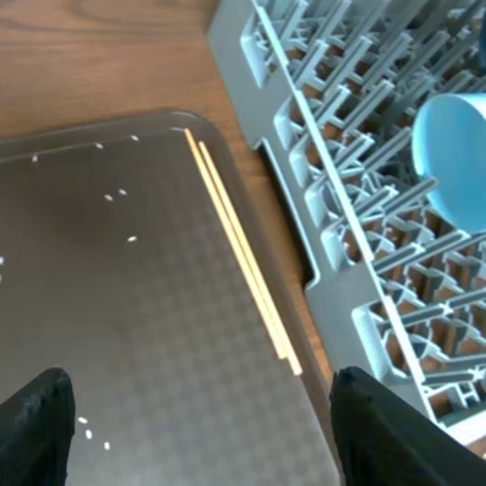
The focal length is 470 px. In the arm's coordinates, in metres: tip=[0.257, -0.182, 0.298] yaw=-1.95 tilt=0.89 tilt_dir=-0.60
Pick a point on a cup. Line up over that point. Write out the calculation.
Cup: at (479, 145)
Spot straight below the gripper: (96, 418)
Error right in the picture ≈ 0.257 m
Error up in the picture ≈ 0.194 m
Picture right, in the arm's axes = (cos(yaw), sin(yaw)) = (cos(-1.95), sin(-1.95)) = (-0.370, -0.929)
Picture up, in the arm's axes = (-sin(yaw), cos(yaw)) = (0.929, -0.370)
Move = error right × picture right + error up × picture up = 0.257 × (-0.370, -0.929) + 0.194 × (0.929, -0.370) = (0.085, -0.311) m
New position = tip + move = (0.257, -0.182) + (0.085, -0.311) = (0.342, -0.493) m
Length of the move = √(0.085² + (-0.311)²) = 0.322 m
Lined up before the move (within 0.02 m)? 0.322 ≥ 0.02, so no
